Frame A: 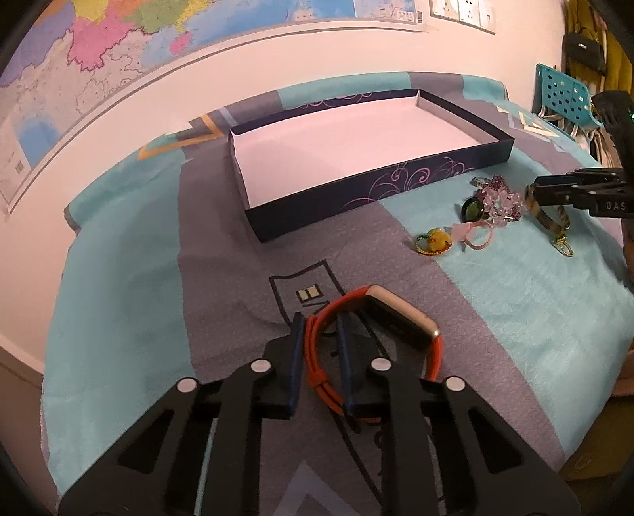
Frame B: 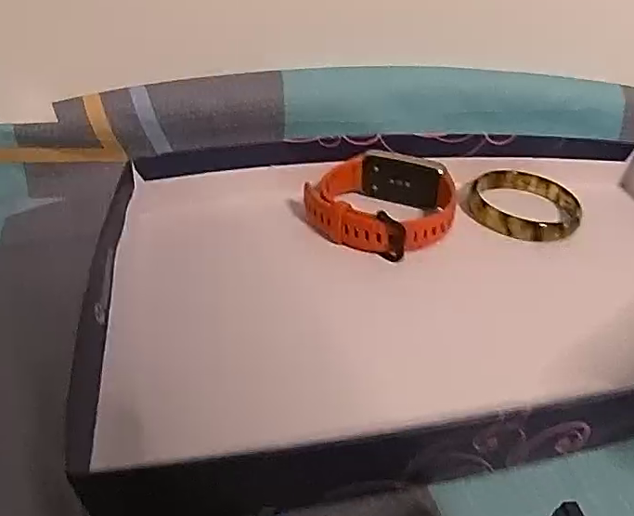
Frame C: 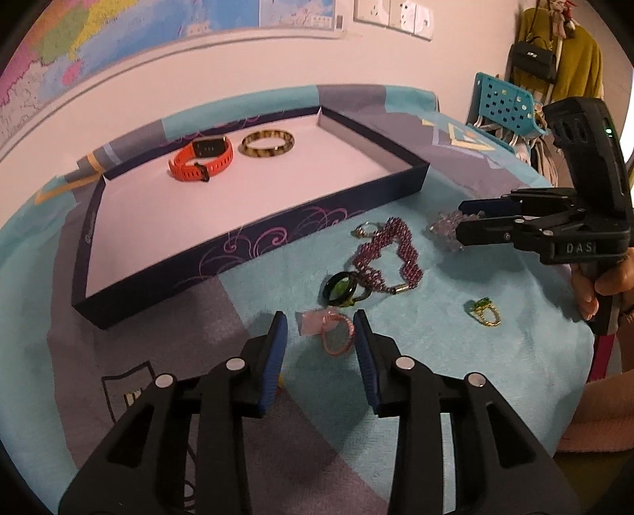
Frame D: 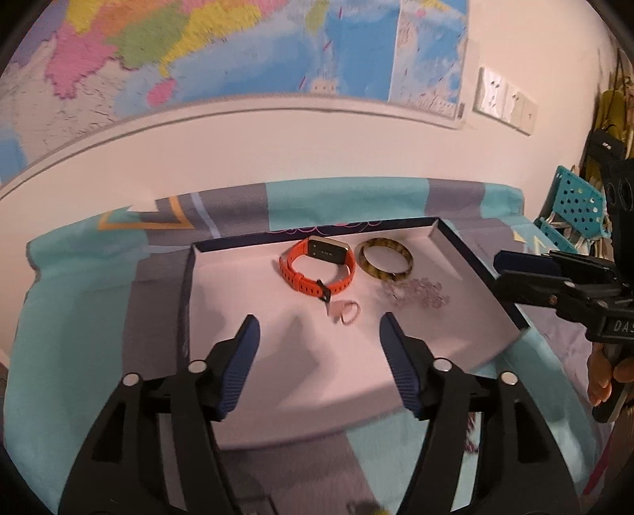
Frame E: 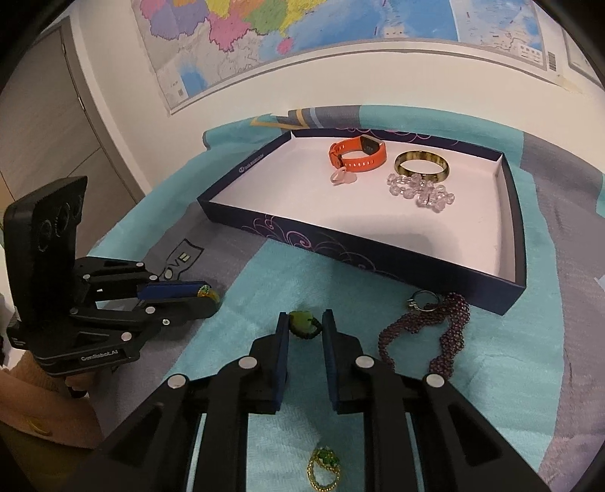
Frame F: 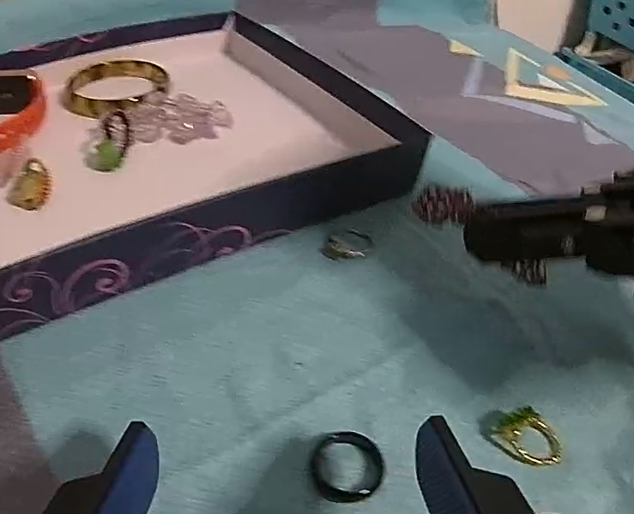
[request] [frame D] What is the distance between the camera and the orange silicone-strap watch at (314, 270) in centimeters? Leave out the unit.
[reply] 24.6
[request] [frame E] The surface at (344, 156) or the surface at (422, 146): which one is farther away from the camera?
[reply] surface at (344, 156)
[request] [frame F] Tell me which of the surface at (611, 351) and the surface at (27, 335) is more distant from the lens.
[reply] surface at (611, 351)
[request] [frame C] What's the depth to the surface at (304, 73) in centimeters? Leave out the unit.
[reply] 32.6
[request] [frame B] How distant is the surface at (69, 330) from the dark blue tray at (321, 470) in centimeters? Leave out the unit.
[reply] 13.3
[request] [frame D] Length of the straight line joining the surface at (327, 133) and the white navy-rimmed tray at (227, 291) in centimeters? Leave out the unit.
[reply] 21.8
